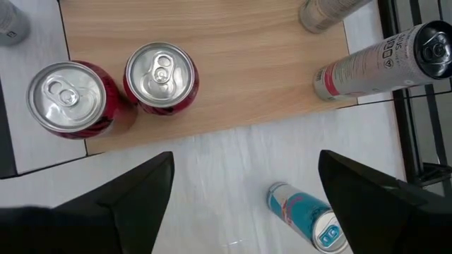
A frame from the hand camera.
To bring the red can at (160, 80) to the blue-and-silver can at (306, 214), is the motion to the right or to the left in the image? right
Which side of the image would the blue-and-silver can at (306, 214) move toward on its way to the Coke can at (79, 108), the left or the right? left
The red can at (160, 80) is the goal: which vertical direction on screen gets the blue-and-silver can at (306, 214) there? up
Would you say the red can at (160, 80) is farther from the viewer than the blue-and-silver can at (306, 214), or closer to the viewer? closer
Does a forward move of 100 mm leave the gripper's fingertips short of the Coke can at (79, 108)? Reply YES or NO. NO
